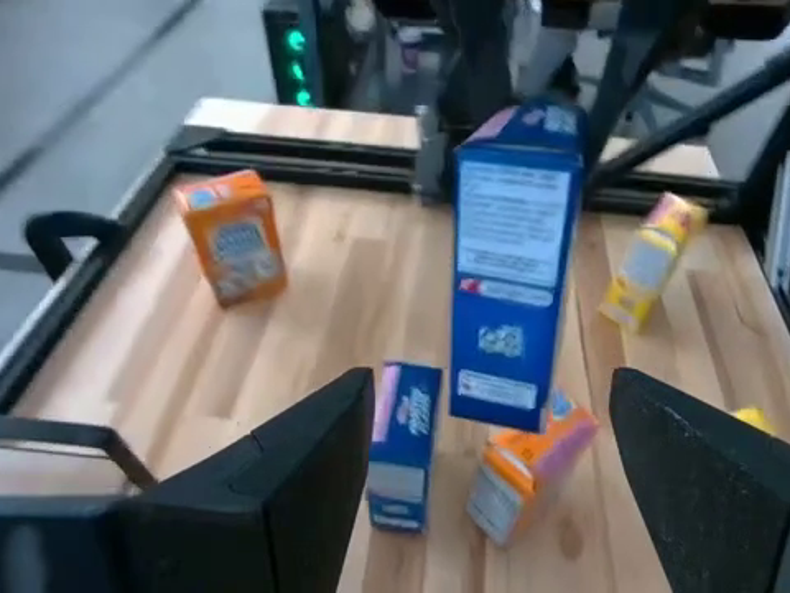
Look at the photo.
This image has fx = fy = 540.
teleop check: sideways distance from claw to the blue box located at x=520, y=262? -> To line the gripper up with the blue box, it needs to move 14 mm right.
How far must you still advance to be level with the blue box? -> Along the tool axis, the blue box sits beyond the tool tip by 84 mm.
